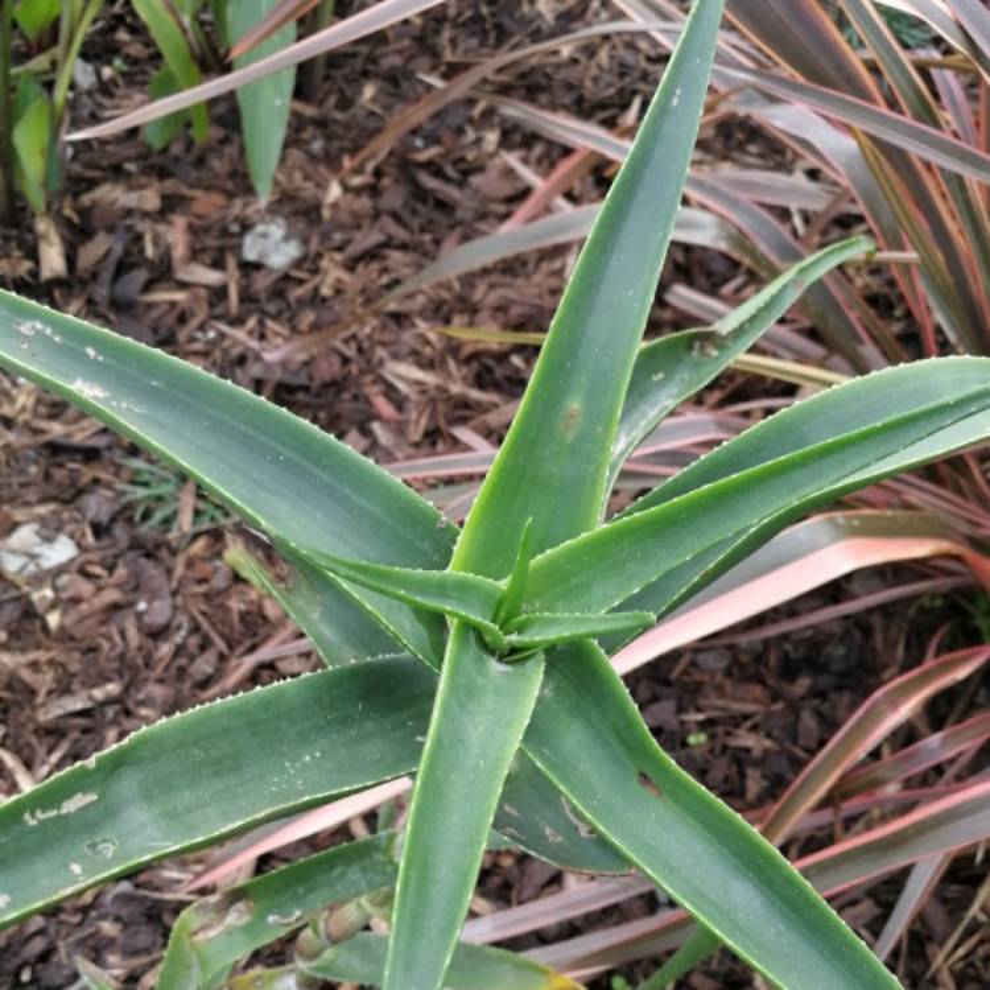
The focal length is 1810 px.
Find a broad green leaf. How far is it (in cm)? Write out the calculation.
Pixel: (713, 349)
Endpoints: (610, 467), (866, 238)
Span in pixels = √((866 − 610)² + (467 − 238)²) = 343 px
Actual span ≈ 18.6 cm
Distance from the camera = focal length × actual span ÷ span in pixels = 1810 × 18.6 ÷ 343 = 98.2 cm
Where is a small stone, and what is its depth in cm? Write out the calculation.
Pixel: (271, 246)
Endpoints: (240, 242), (305, 250)
Span in pixels = √((305 − 240)² + (250 − 242)²) = 65 px
Actual span ≈ 5.2 cm
Distance from the camera = focal length × actual span ÷ span in pixels = 1810 × 5.2 ÷ 65 = 144.8 cm
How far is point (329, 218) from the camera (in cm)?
144.4
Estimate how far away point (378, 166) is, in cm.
147.1
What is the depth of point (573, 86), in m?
1.524
